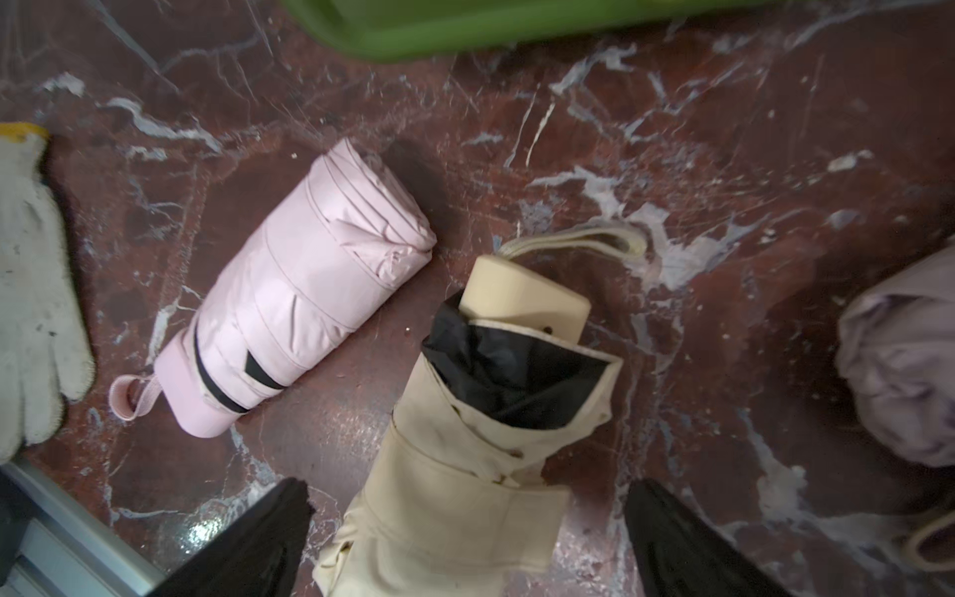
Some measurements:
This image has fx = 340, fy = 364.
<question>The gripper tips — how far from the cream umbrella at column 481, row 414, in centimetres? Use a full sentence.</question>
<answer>The cream umbrella at column 481, row 414 sits 2.0 centimetres from the gripper's fingertips.</answer>
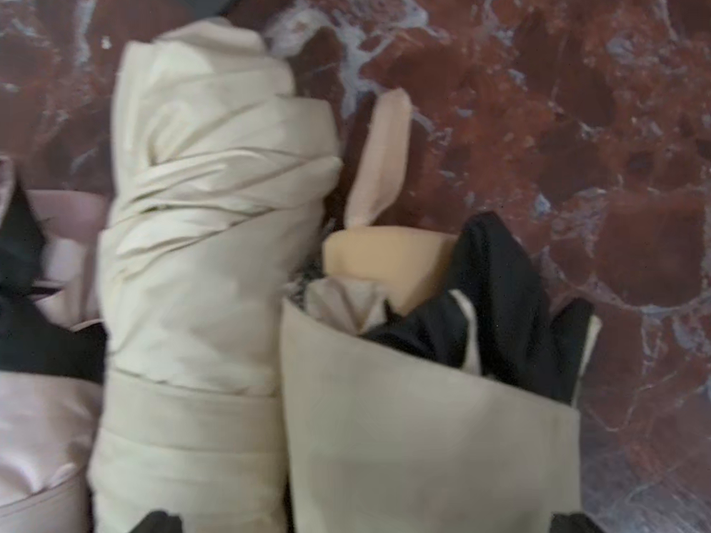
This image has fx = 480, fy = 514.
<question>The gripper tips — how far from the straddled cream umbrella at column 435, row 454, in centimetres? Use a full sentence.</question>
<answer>The straddled cream umbrella at column 435, row 454 sits 2.1 centimetres from the gripper's fingertips.</answer>
